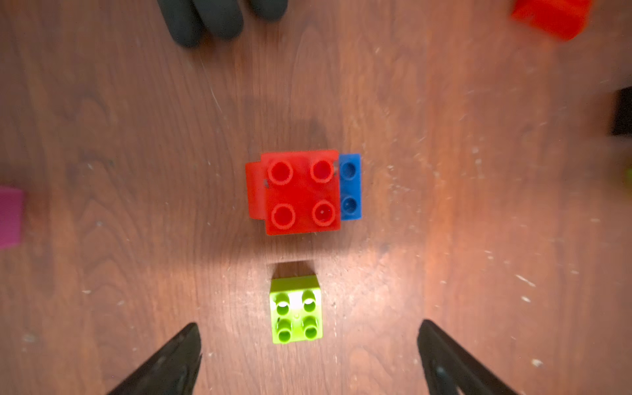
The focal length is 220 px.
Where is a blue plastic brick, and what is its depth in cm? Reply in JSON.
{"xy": [350, 186], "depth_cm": 11.0}
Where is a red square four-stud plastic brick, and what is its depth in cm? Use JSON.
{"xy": [301, 192], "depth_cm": 9.1}
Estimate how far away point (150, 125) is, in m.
0.137
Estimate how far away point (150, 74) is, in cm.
13.4
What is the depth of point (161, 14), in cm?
13.1
